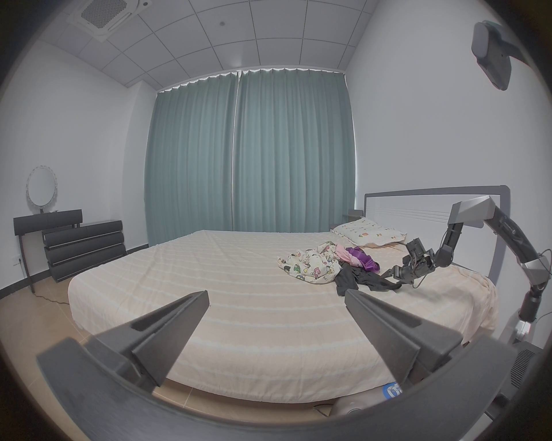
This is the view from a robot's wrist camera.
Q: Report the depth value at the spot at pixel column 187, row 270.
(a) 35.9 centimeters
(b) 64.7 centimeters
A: b
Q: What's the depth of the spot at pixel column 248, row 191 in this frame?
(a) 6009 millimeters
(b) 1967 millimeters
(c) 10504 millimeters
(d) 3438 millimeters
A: b
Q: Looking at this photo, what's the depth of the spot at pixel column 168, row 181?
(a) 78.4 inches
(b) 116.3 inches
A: a
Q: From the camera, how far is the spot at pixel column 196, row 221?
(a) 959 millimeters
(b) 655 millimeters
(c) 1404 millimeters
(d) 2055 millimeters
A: d
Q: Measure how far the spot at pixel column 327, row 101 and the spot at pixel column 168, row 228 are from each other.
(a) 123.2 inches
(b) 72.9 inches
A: a
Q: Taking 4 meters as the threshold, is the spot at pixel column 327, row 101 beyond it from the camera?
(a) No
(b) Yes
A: a
